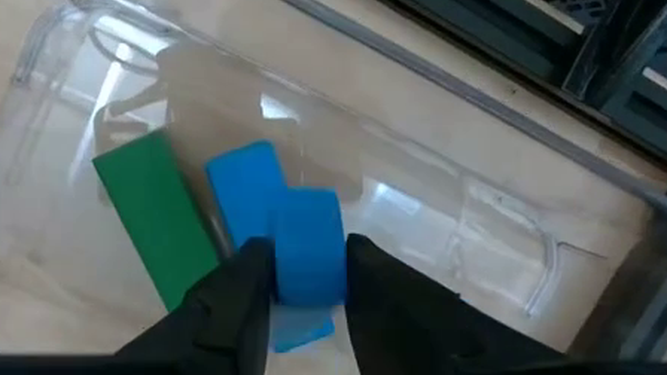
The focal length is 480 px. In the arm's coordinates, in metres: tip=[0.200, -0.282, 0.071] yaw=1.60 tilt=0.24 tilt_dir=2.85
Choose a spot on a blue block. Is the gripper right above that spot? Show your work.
Blue block: pixel (307, 246)
Spot straight below the gripper: (314, 252)
Error right in the picture ~ -0.003 m
Error up in the picture ~ 0.005 m
Picture right, in the arm's axes = (cos(yaw), sin(yaw)) = (cos(1.60), sin(1.60)) = (-0.029, 1.000)
Picture up, in the arm's axes = (-sin(yaw), cos(yaw)) = (-1.000, -0.029)
Move = error right * picture right + error up * picture up = -0.003 * (-0.029, 1.000) + 0.005 * (-1.000, -0.029) = (-0.005, -0.003) m
Target = tip + move = (0.200, -0.282) + (-0.005, -0.003) = (0.195, -0.285) m
Length of the move = sqrt((-0.005)**2 + (-0.003)**2) = 0.006 m
Lined up (within 0.02 m)? 0.006 < 0.02, so yes
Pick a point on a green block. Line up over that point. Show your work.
Green block: pixel (152, 222)
Spot straight below the gripper: (314, 252)
Error right in the picture ~ -0.045 m
Error up in the picture ~ -0.006 m (as if seen from straight overhead; perspective puts the point's pixel above the landing spot)
Picture right, in the arm's axes = (cos(yaw), sin(yaw)) = (cos(1.60), sin(1.60)) = (-0.029, 1.000)
Picture up, in the arm's axes = (-sin(yaw), cos(yaw)) = (-1.000, -0.029)
Move = error right * picture right + error up * picture up = -0.045 * (-0.029, 1.000) + (-0.006) * (-1.000, -0.029) = (0.007, -0.045) m
Target = tip + move = (0.200, -0.282) + (0.007, -0.045) = (0.207, -0.327) m
Length of the move = sqrt(0.007**2 + (-0.045)**2) = 0.046 m
Lined up before the move (within 0.02 m)? 0.046 >= 0.02, so no
